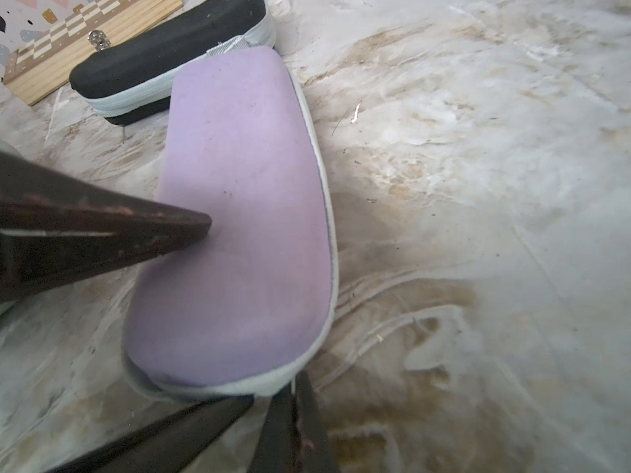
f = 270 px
deeper object, point [472, 259] vs the lilac shell at [239, 205]: point [472, 259]
viewer distance to point [534, 333]: 10.2 cm
point [406, 34] observed depth: 20.4 cm
camera depth of point [59, 89]: 31.9 cm
front-most of point [385, 41], point [503, 239]: point [503, 239]
